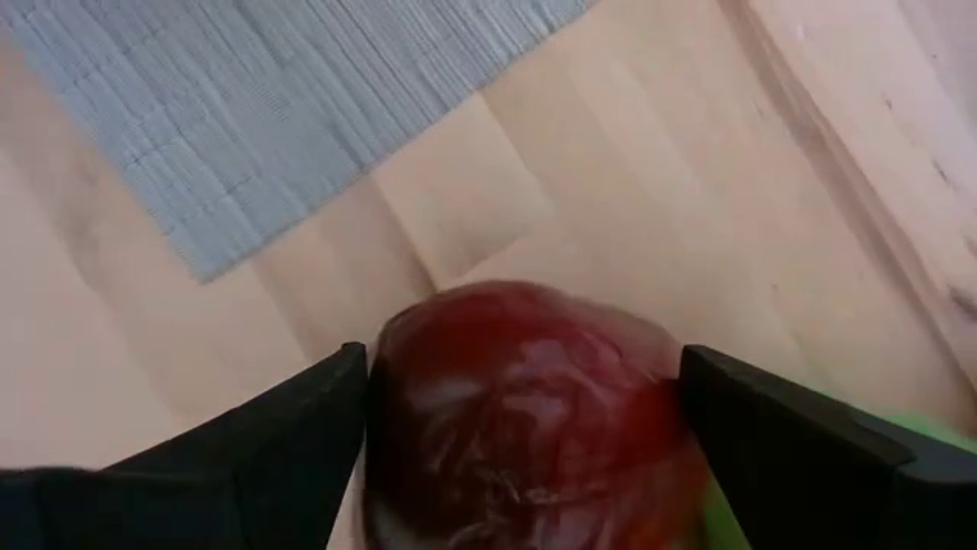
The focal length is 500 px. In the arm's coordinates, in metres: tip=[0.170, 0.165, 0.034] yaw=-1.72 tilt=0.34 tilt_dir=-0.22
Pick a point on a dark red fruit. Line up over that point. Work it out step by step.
Dark red fruit: at (525, 413)
Going straight down, the gripper lands at: (534, 361)
Gap right in the image ≈ -0.003 m
Gap up in the image ≈ -0.006 m
Image right, in the arm's axes = (cos(yaw), sin(yaw)) = (cos(-1.72), sin(-1.72)) = (-0.149, -0.989)
Image up, in the arm's axes = (-sin(yaw), cos(yaw)) = (0.989, -0.149)
Move = gap right * image right + gap up * image up = -0.003 * (-0.149, -0.989) + (-0.006) * (0.989, -0.149) = (-0.005, 0.004) m
Target = tip + move = (0.170, 0.165) + (-0.005, 0.004) = (0.165, 0.169) m
Length of the move = sqrt((-0.005)^2 + 0.004^2) = 0.006 m
Lined up before moving (within 0.02 m)? 0.006 < 0.02, so yes
